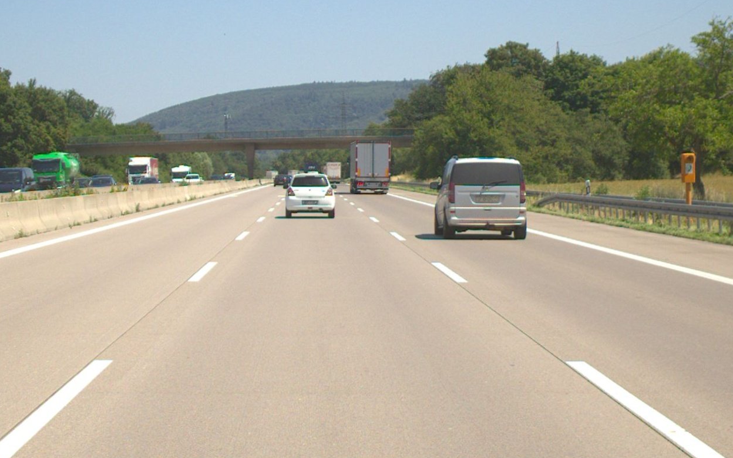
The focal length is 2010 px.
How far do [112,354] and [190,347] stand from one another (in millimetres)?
945

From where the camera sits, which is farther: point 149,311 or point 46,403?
point 149,311

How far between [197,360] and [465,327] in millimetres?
4235

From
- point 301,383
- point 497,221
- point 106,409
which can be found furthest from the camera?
point 497,221

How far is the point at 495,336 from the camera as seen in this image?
60.5ft

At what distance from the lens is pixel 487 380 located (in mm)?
14831

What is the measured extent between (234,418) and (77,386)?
6.79 feet

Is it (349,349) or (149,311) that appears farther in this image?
(149,311)

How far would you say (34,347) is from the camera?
17.1 metres

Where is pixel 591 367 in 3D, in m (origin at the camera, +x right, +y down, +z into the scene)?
(1.74, 1.07, 15.65)

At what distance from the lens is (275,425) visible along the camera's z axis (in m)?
12.1

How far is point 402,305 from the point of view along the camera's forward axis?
22781 mm

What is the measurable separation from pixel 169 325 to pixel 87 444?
861 cm

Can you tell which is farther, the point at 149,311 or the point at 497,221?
the point at 497,221

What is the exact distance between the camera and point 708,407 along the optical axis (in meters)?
13.1

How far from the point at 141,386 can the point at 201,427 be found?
91.7 inches

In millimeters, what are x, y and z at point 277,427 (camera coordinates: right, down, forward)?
(-529, 1170, 11956)

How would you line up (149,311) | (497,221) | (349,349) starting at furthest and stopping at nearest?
(497,221), (149,311), (349,349)

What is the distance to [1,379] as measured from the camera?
1452 centimetres

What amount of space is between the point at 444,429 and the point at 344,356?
4.83m

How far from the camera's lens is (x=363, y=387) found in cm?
1412

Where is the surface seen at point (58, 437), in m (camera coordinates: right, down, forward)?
(-1.74, 1.17, 11.39)

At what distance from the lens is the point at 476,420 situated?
12.3 metres
